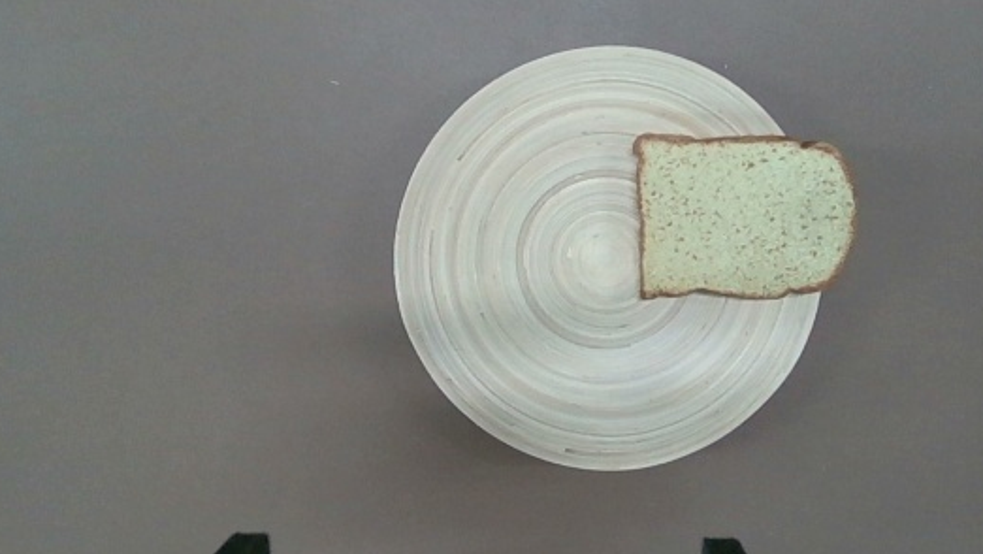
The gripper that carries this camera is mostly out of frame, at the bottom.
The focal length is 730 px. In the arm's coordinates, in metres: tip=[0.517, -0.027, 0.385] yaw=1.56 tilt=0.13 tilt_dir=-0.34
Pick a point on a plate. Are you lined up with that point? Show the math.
Plate: pixel (526, 319)
Spot straight below the gripper: (542, 252)
Error right in the picture ≈ -0.012 m
Error up in the picture ≈ -0.049 m
Picture right, in the arm's axes = (cos(yaw), sin(yaw)) = (cos(1.56), sin(1.56)) = (0.011, 1.000)
Picture up, in the arm's axes = (-sin(yaw), cos(yaw)) = (-1.000, 0.011)
Move = error right × picture right + error up × picture up = -0.012 × (0.011, 1.000) + (-0.049) × (-1.000, 0.011) = (0.049, -0.013) m
New position = tip + move = (0.517, -0.027) + (0.049, -0.013) = (0.566, -0.040) m
Distance to move = √(0.049² + (-0.013)²) = 0.051 m
Lined up (within 0.02 m)? 0.051 ≥ 0.02, so no
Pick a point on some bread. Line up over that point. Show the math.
Bread: pixel (748, 215)
Spot straight below the gripper: (542, 252)
Error right in the picture ≈ 0.140 m
Error up in the picture ≈ 0.031 m
Picture right, in the arm's axes = (cos(yaw), sin(yaw)) = (cos(1.56), sin(1.56)) = (0.011, 1.000)
Picture up, in the arm's axes = (-sin(yaw), cos(yaw)) = (-1.000, 0.011)
Move = error right × picture right + error up × picture up = 0.140 × (0.011, 1.000) + 0.031 × (-1.000, 0.011) = (-0.029, 0.140) m
New position = tip + move = (0.517, -0.027) + (-0.029, 0.140) = (0.488, 0.113) m
Distance to move = √((-0.029)² + 0.140²) = 0.143 m
Lined up before the move (within 0.02 m)? 0.143 ≥ 0.02, so no
